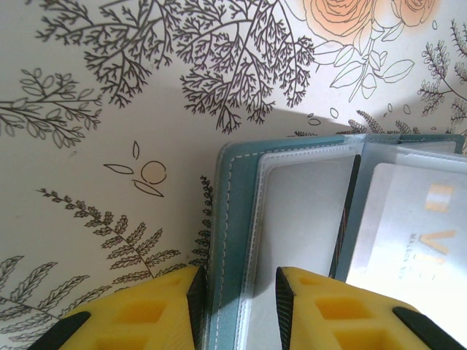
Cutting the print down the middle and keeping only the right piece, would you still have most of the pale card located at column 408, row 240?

yes

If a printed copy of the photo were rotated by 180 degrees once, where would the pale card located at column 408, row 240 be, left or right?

left

